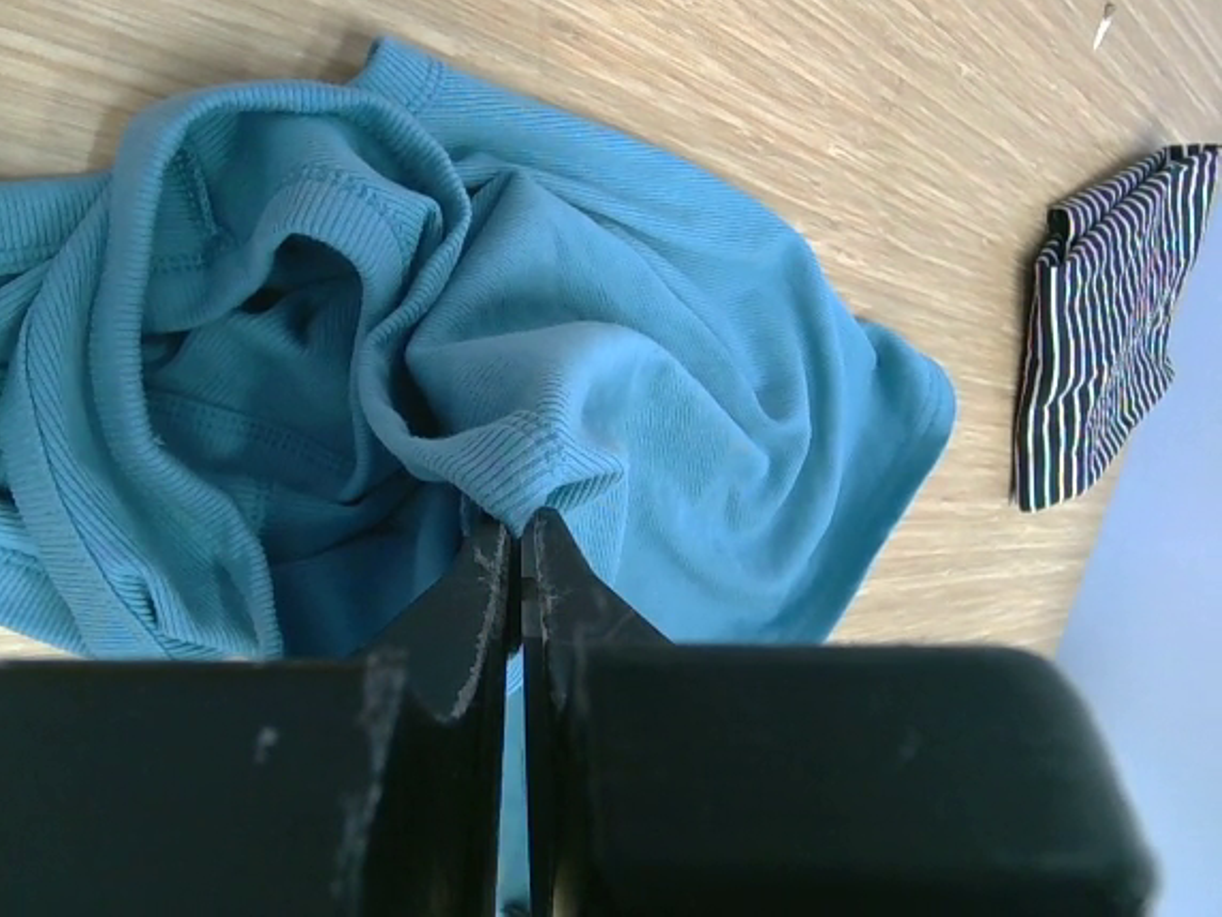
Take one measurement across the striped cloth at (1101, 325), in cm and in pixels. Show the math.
Physical size: about 21.6 cm
Endpoints: (1063, 498), (1137, 164)
Apparent size = sqrt((1137 - 1063)^2 + (498 - 164)^2) = 342 px
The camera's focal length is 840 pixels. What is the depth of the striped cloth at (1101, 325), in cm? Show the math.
Distance from the camera = focal length * physical size / apparent size = 840 * 21.6 / 342 = 53.1 cm
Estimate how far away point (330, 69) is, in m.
0.216
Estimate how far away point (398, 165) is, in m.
0.209
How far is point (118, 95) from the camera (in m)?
0.188
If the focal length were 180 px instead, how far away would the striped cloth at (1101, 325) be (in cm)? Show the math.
Distance from the camera = focal length * physical size / apparent size = 180 * 21.6 / 342 = 11.4 cm
